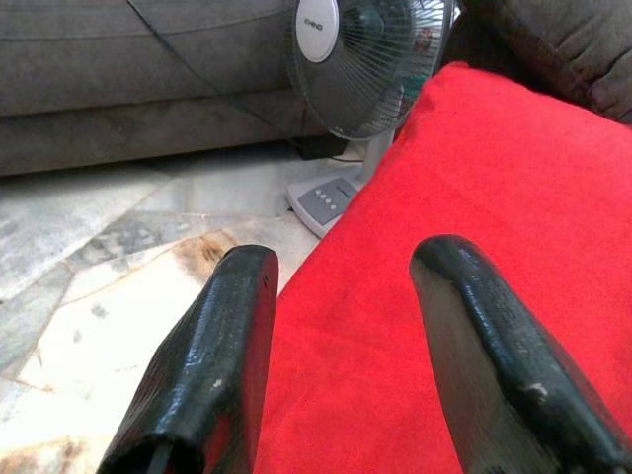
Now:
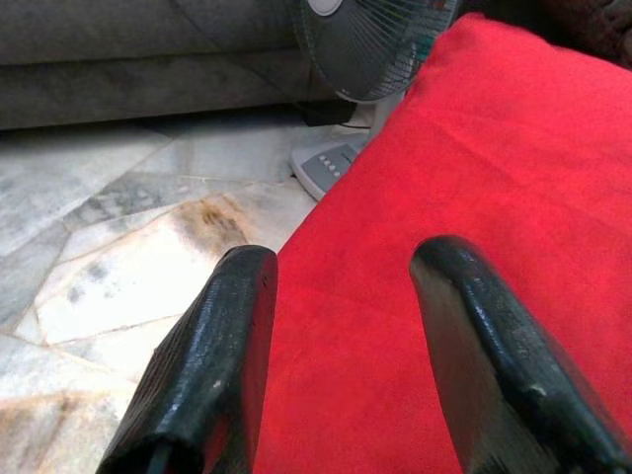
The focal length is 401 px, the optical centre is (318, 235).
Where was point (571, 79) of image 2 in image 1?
[551, 126]
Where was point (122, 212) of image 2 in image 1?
[124, 252]
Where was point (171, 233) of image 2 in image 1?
[172, 270]
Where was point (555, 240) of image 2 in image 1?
[546, 280]
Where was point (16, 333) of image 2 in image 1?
[19, 378]
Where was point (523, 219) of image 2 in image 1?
[515, 260]
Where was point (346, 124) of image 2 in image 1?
[339, 158]
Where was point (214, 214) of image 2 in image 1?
[214, 250]
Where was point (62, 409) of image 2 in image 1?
[66, 455]
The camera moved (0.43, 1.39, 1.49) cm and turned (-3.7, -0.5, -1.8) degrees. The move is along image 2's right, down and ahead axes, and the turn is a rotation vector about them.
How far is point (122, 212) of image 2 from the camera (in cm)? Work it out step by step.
Match in image 1: (124, 252)
Lens distortion: small
With the camera's turn undone = (124, 252) rotated by (3.7, 0.5, 1.8) degrees = (128, 220)
Parallax in y = 220 - 212 = 8 px, too small to triangulate
Depth ~ 74.0 cm
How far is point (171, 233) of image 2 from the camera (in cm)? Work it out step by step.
Match in image 1: (172, 270)
Lens distortion: small
With the camera's turn undone = (172, 270) rotated by (3.7, 0.5, 1.8) degrees = (176, 239)
Parallax in y = 239 - 233 = 6 px, too small to triangulate
Depth ~ 72.1 cm
